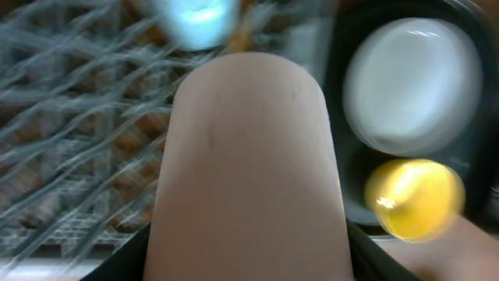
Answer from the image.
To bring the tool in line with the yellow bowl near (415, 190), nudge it right.
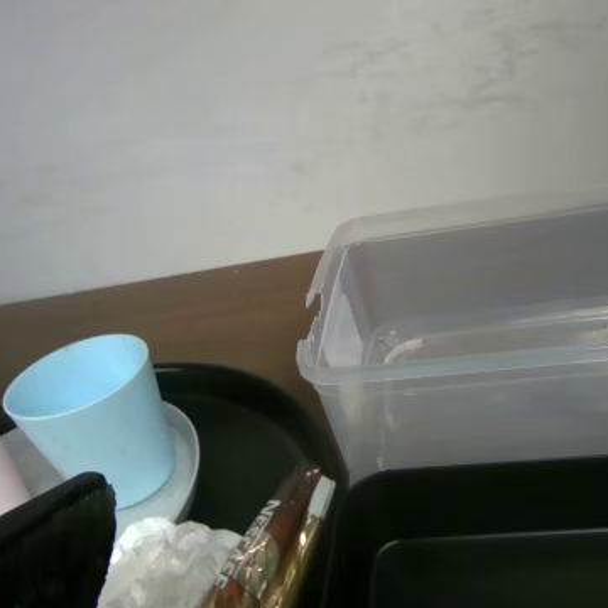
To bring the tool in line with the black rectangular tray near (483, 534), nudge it right.
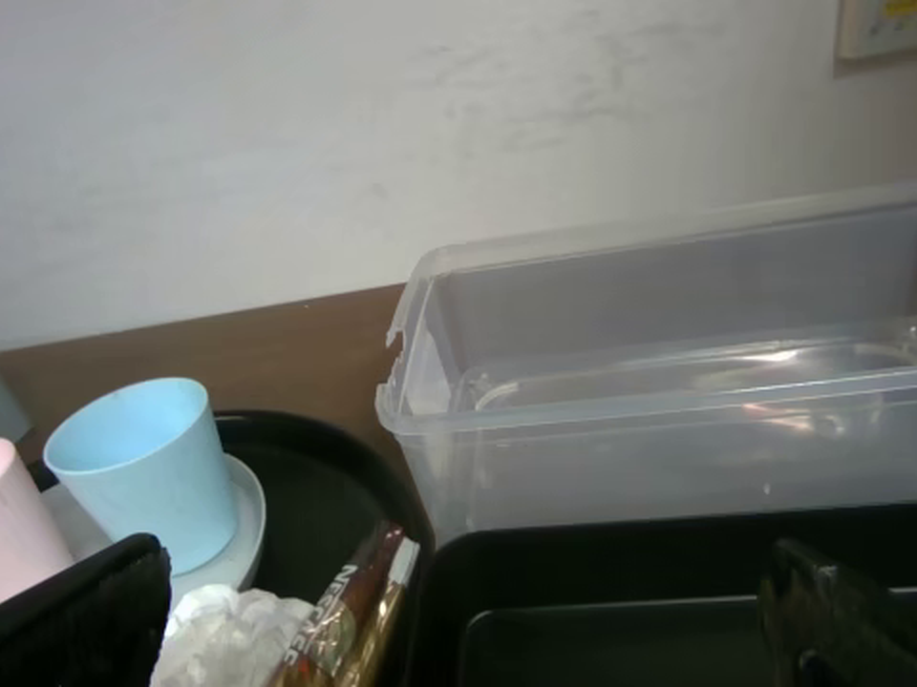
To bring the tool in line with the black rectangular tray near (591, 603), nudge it right.
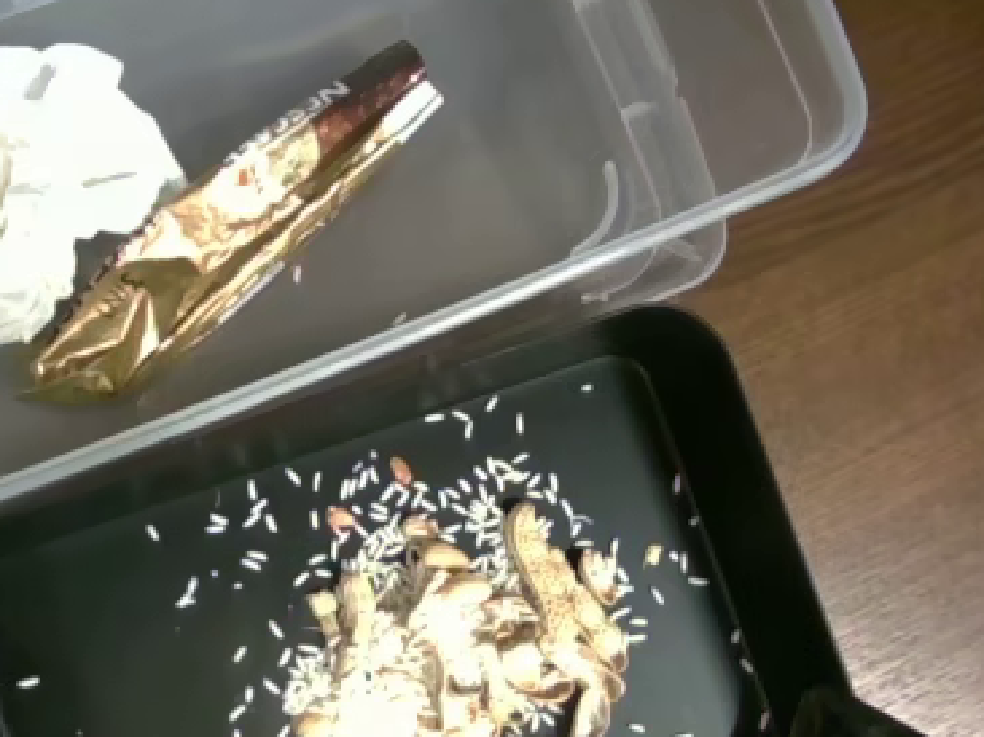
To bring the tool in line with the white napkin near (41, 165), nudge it left.
